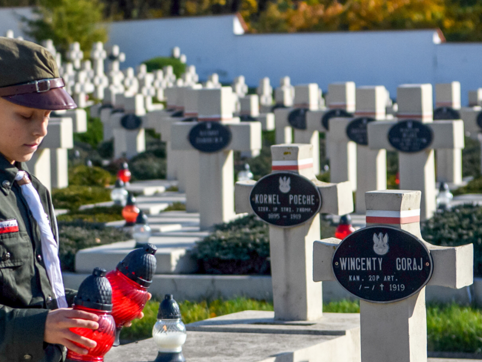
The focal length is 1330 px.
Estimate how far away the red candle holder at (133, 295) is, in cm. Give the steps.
Edge pixels: (135, 248), (118, 345)
Real span ≈ 29.9 cm
Span in the image = √((135 - 118)² + (345 - 248)²) = 98 px
Distance = focal length × real span / span in the image = 1330 × 29.9 / 98 = 405.8 cm
